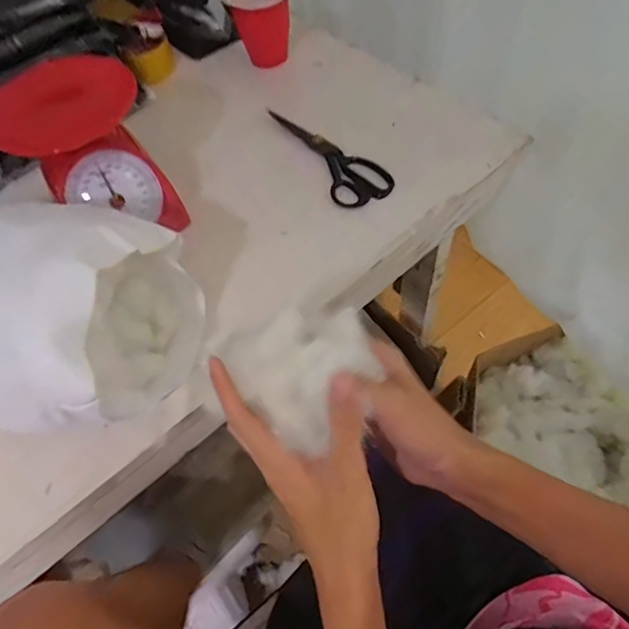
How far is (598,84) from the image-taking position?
22.54 inches

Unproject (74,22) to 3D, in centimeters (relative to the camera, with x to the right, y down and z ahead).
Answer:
(-33.2, -40.4, 67.9)

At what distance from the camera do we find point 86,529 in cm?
48.5

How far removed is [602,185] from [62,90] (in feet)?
2.282

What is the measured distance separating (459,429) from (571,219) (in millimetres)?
588

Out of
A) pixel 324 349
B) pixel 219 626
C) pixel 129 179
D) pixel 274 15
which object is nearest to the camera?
pixel 324 349

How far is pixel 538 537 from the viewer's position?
0.336 meters

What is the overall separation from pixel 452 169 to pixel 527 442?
51.6 cm

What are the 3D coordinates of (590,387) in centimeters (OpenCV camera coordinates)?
(52.0, 13.7, 92.8)

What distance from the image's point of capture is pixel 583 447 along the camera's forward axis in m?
0.877

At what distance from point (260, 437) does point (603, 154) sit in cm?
60.0

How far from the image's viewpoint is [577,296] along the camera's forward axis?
0.872 m

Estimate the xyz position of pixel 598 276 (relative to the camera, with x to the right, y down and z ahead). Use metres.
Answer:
(0.466, -0.062, 0.806)

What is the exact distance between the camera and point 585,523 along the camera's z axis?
317 mm

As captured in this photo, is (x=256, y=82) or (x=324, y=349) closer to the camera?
(x=324, y=349)

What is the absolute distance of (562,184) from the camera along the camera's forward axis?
74.6cm

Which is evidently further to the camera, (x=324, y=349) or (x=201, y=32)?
(x=201, y=32)

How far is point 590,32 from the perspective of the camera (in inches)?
20.83

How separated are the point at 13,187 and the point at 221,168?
1.002ft

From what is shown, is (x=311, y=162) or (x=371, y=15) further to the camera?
(x=371, y=15)

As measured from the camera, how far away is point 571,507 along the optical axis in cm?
32.2

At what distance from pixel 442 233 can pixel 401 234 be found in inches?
3.45

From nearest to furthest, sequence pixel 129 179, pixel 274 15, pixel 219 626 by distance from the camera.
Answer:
1. pixel 129 179
2. pixel 274 15
3. pixel 219 626
